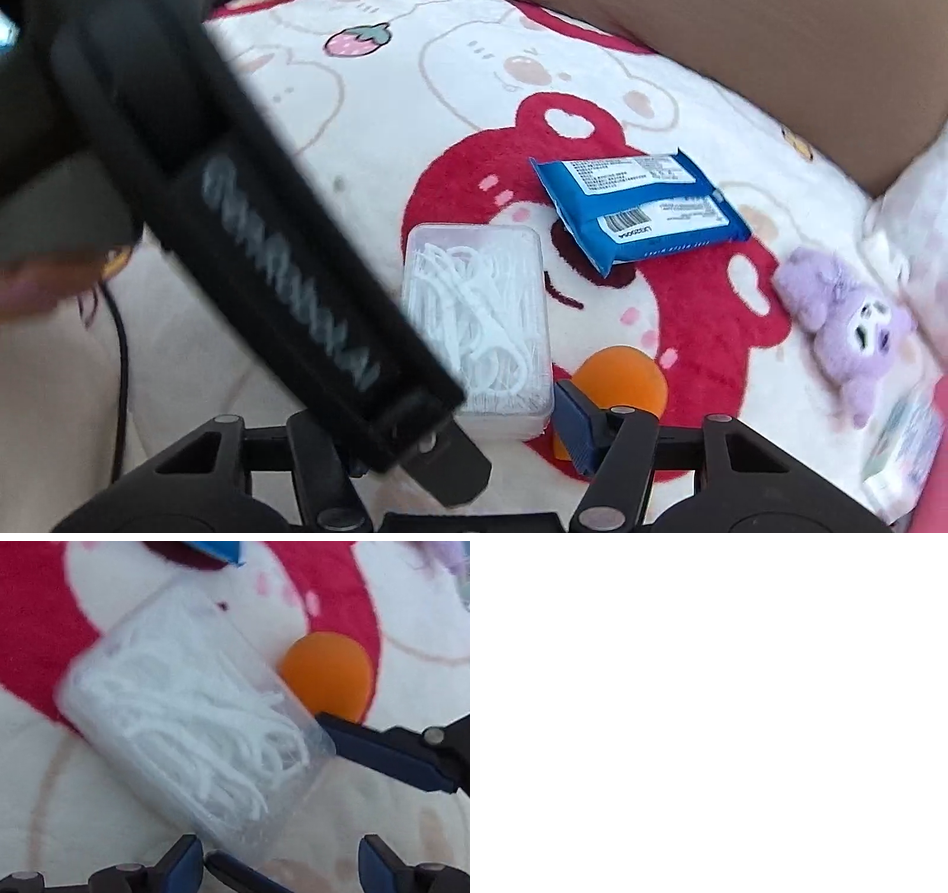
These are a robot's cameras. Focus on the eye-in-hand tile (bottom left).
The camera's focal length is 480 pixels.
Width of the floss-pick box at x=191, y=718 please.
3.4 in
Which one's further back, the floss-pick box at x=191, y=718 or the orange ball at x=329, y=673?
the orange ball
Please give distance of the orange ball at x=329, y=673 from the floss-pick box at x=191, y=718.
2.5 in
